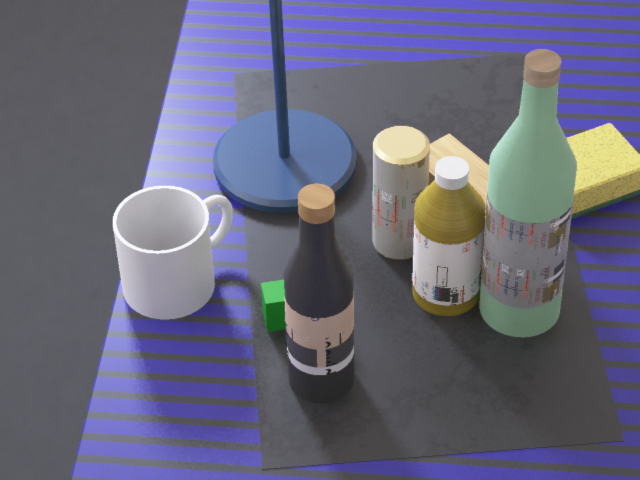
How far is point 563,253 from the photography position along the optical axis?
1.543 metres

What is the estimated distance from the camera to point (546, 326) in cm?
159.8

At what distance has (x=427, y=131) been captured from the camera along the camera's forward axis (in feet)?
5.913

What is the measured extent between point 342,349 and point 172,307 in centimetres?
19.4

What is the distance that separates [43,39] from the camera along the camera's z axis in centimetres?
299.2

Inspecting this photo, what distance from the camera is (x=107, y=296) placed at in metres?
2.560

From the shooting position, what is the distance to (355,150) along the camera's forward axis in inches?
69.44

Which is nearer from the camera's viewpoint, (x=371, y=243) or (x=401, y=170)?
(x=401, y=170)

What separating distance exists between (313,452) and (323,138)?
0.392 m

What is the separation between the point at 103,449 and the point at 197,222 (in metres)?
0.245

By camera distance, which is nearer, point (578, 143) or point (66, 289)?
point (578, 143)

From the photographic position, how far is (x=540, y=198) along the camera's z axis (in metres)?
1.471

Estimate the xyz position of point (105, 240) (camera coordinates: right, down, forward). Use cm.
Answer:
(-33.0, 0.1, 264.2)

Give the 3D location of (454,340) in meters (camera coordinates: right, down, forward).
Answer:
(0.125, 0.094, 1.597)

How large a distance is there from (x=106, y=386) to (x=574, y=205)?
493mm

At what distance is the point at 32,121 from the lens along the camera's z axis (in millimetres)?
2840

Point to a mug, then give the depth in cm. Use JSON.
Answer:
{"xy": [171, 271], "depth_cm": 157.9}

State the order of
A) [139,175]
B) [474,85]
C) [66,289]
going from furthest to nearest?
[139,175] → [66,289] → [474,85]
